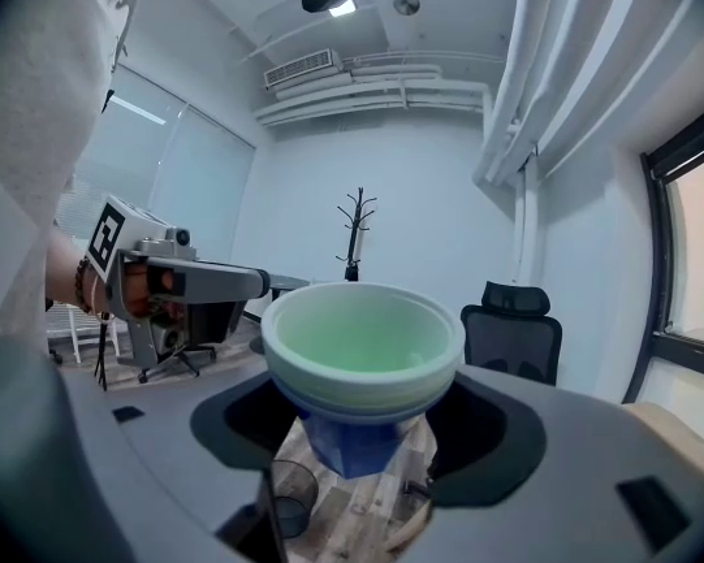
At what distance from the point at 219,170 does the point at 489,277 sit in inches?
124.51

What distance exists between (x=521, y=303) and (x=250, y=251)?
9.228 feet

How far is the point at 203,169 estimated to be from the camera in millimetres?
1704

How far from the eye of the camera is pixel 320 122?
2.189m

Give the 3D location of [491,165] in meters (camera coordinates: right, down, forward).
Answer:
(1.175, -0.941, 1.249)

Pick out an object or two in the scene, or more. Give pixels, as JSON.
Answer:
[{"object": "small dark mesh trash bin", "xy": [288, 496]}, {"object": "cups", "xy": [363, 346]}]

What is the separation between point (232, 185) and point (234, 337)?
1881mm

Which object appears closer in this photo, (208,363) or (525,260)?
(525,260)

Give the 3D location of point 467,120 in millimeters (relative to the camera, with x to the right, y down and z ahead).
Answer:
(1298, -1757, 1536)

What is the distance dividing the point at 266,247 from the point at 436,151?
2312 millimetres

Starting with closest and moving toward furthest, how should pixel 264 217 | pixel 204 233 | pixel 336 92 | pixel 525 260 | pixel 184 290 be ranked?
pixel 184 290
pixel 525 260
pixel 336 92
pixel 204 233
pixel 264 217

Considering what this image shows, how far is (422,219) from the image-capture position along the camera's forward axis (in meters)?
1.752

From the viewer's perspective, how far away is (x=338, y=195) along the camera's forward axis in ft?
6.745

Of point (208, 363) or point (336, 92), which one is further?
point (336, 92)

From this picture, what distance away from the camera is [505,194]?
1463 millimetres

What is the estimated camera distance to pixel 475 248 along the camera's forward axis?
158.4cm

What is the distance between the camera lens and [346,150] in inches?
80.29

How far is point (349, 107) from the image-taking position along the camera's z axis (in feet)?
5.675
